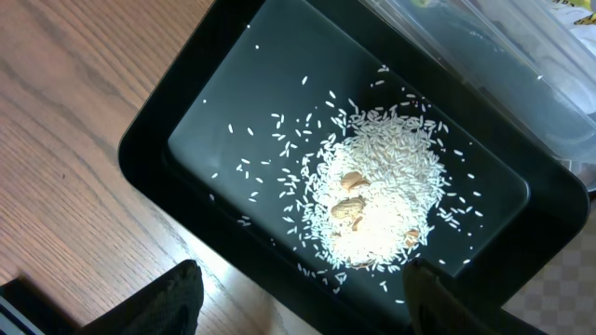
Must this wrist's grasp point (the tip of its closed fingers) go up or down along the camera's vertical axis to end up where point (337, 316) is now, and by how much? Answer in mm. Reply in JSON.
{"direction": "down", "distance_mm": 85}

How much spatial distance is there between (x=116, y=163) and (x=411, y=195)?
24.0 cm

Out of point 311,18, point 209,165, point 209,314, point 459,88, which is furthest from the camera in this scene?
point 209,314

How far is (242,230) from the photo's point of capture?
246 millimetres

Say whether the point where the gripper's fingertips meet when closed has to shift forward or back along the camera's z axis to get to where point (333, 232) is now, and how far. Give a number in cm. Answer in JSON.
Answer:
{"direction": "forward", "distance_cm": 14.3}

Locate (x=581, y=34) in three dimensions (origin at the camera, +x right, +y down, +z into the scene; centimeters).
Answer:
(16.3, -7.8, 17.5)

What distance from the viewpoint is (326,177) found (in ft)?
0.768

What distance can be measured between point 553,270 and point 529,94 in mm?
138

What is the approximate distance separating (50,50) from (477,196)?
35.8cm

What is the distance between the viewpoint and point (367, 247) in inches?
9.33

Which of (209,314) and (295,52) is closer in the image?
(295,52)

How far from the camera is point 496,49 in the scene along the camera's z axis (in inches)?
8.00

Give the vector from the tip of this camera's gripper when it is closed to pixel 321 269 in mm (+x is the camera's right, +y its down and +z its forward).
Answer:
(18, 49, 151)

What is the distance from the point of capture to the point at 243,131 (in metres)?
0.236

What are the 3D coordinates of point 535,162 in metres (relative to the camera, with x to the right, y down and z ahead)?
(0.156, -0.004, 0.199)

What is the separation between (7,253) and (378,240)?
33.0 cm

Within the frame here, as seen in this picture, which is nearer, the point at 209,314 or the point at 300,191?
the point at 300,191

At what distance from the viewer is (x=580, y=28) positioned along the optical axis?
0.174 m

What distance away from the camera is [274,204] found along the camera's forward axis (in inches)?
9.53

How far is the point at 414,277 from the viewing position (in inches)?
3.14

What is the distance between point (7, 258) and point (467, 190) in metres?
0.402

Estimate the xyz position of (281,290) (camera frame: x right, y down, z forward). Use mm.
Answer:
(-13, 89, 218)

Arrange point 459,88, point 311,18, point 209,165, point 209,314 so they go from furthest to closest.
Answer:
point 209,314 > point 209,165 > point 311,18 > point 459,88

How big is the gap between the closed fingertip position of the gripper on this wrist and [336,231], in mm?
146

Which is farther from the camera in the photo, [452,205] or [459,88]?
[452,205]

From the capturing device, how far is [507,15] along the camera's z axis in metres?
0.183
